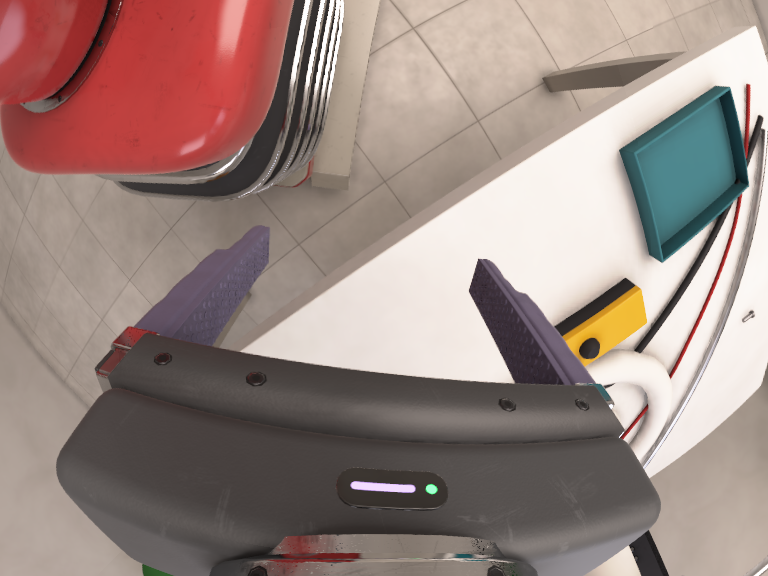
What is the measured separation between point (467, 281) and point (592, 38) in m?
1.12

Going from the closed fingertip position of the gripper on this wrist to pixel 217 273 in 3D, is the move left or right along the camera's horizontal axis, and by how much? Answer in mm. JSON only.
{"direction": "left", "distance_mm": 63}

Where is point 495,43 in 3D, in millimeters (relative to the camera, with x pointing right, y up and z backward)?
(341, 747, -819)

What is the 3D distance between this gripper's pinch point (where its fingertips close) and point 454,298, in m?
0.18

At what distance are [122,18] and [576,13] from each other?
124.9cm

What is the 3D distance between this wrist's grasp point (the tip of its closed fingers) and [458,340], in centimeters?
22.2

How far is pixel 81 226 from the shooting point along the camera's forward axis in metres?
1.02

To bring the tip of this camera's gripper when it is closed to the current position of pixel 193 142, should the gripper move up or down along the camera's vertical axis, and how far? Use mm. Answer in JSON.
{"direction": "up", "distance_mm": 87}

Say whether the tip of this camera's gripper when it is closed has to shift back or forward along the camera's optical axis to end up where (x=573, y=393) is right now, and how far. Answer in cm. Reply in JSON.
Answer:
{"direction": "back", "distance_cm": 12.6}

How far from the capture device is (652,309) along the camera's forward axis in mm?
384

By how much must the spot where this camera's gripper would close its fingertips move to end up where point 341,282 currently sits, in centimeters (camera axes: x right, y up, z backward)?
(-3.8, -1.2, -14.7)

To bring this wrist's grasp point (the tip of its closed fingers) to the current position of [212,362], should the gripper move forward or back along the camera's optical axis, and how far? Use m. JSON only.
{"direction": "back", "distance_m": 0.137}

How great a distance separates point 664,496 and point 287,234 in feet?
8.22

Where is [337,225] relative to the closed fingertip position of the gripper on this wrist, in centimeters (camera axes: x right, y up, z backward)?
(-14.3, 18.4, -87.5)

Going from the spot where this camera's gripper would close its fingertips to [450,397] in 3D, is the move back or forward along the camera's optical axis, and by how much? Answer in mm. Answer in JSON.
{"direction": "back", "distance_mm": 132}

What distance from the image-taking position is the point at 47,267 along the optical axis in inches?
43.13

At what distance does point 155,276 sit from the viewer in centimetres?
114.3

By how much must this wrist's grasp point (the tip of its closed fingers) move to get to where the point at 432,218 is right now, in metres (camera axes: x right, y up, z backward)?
(0.054, 0.051, -0.122)

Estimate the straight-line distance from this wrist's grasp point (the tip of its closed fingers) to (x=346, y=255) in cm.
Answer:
93.5

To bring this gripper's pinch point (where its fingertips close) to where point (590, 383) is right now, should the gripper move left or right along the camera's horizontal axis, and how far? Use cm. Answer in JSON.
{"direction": "right", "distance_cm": 8.0}
